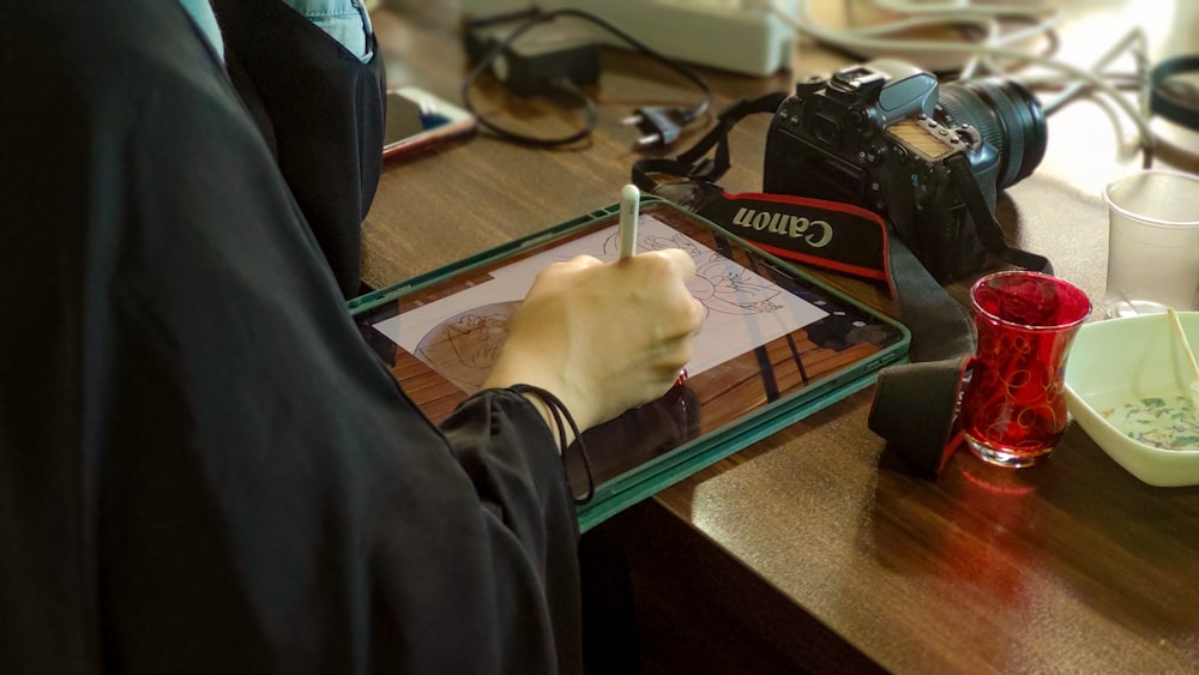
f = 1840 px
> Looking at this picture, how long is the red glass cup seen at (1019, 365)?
About 9.1 centimetres
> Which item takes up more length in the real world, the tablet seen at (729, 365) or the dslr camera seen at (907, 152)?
The tablet
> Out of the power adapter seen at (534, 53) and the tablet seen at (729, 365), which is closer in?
The tablet
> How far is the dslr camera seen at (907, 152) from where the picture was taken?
About 97.5 centimetres
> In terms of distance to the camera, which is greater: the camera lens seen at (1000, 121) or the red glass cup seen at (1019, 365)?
The camera lens
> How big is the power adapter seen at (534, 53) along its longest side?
About 9.4 centimetres
